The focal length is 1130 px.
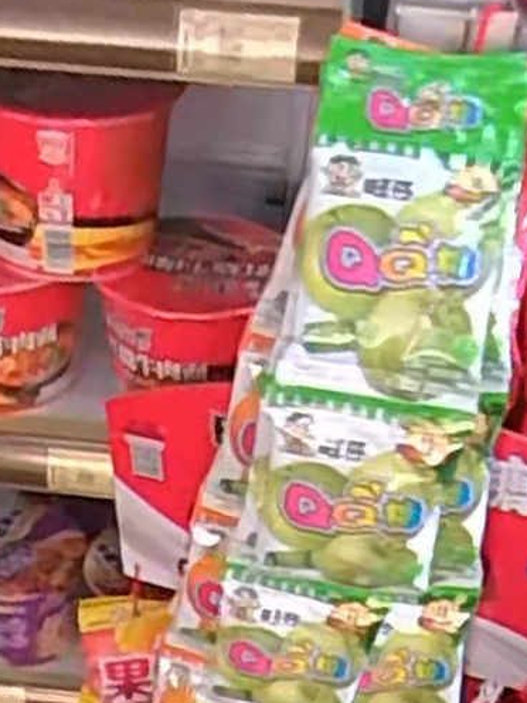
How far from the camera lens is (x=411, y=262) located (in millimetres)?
511

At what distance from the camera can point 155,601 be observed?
0.79 meters

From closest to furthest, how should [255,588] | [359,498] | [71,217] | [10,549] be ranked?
[359,498]
[255,588]
[71,217]
[10,549]

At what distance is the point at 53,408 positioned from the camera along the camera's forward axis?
0.77m

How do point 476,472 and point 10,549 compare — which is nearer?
point 476,472

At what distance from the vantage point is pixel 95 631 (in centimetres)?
78.8

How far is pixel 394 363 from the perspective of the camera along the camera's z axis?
51.2cm

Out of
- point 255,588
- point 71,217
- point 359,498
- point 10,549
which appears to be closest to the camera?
point 359,498

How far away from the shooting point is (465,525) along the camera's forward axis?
58.4 centimetres

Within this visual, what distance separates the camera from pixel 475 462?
0.57m

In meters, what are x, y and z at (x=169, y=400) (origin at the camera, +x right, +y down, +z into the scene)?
(-0.058, 0.031, 0.700)

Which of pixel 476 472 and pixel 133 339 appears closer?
pixel 476 472

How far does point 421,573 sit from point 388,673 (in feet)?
0.36

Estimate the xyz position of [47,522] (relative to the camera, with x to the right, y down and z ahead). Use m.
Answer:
(-0.174, 0.137, 0.898)

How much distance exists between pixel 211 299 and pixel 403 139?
21.0cm

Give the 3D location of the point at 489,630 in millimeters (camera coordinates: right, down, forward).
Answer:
(131, 161, 646)

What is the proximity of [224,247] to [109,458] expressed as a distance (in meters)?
0.16

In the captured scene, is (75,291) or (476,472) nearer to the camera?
(476,472)

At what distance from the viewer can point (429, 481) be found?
52.5 centimetres

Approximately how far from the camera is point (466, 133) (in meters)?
0.53

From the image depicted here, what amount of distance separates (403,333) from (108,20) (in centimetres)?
22.8

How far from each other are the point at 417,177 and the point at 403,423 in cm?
10.7

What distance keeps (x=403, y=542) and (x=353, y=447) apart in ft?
0.18
